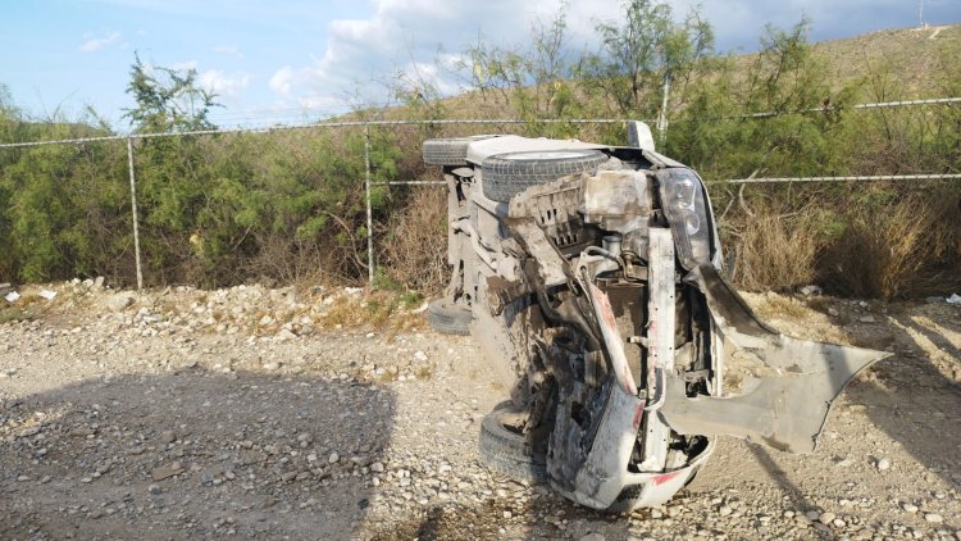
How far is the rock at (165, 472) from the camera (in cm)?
429.3
